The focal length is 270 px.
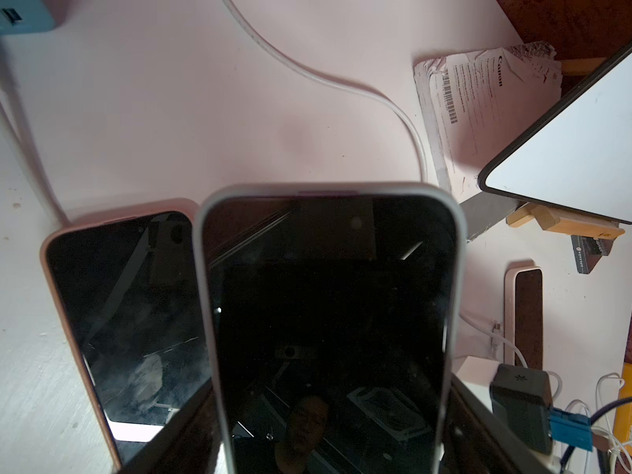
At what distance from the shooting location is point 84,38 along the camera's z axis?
0.16m

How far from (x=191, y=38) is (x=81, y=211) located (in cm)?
12.3

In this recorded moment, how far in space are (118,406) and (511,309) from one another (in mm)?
400

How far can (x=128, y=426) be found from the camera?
0.16 meters

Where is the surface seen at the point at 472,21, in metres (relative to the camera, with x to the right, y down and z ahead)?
(0.184, -0.236, 0.298)

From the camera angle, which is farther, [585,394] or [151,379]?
[585,394]

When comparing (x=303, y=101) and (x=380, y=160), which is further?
(x=380, y=160)

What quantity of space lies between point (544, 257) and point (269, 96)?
0.43 metres

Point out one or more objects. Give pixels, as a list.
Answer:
- white-cased dark-screened phone (331, 307)

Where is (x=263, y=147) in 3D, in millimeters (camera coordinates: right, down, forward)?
(-39, -63, 202)

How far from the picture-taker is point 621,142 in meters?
0.21

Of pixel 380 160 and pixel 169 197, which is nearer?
pixel 169 197

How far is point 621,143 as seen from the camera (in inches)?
8.32

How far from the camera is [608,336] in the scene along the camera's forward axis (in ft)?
1.57

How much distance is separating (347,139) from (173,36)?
0.14 m

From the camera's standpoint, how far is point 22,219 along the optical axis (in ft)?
0.49

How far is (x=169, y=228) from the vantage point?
16.8cm

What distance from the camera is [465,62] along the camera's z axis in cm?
27.0
